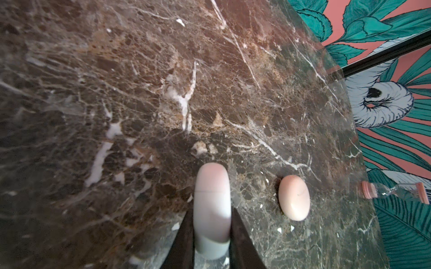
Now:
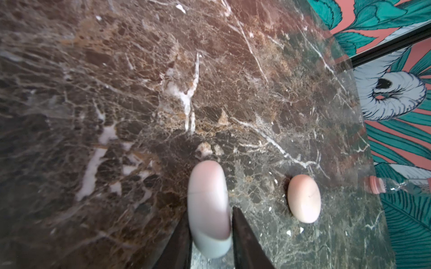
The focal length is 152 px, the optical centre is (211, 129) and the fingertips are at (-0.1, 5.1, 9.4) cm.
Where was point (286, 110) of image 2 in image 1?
[278, 115]
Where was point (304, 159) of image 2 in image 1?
[295, 161]
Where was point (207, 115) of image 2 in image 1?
[202, 117]
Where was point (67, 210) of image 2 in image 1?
[77, 194]
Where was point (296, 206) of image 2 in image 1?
[287, 204]
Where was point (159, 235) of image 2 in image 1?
[157, 222]
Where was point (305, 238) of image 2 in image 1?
[296, 236]
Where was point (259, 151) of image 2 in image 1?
[251, 152]
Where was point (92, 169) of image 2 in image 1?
[100, 160]
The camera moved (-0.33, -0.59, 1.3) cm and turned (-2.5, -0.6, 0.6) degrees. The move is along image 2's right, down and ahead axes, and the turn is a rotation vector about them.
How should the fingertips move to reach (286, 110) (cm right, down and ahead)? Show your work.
In image 1: (278, 115)
Lens distortion: small
Corrected for the turn = (278, 115) rotated by (2.5, 0.6, -0.6) degrees = (280, 107)
Parallax in x = 280 - 286 = -6 px, too small to triangulate
Estimated depth ≈ 21.6 cm
Right of the camera ≈ 10.8 cm
Down from the camera ≈ -2.6 cm
Offset = (right, down, depth) - fingertips = (10.8, -2.6, 21.6) - (-0.1, 5.1, 9.4) = (10.9, -7.7, 12.2) cm
Between the fingers? no
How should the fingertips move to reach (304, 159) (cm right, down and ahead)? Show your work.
In image 1: (295, 161)
Lens distortion: small
Corrected for the turn = (295, 161) rotated by (2.5, 0.6, -0.6) degrees = (297, 153)
Parallax in x = 297 - 304 = -7 px, too small to triangulate
Estimated depth ≈ 22.0 cm
Right of the camera ≈ 13.6 cm
Down from the camera ≈ 4.0 cm
Offset = (right, down, depth) - fingertips = (13.6, 4.0, 22.0) - (-0.1, 5.1, 9.4) = (13.7, -1.1, 12.6) cm
Between the fingers? no
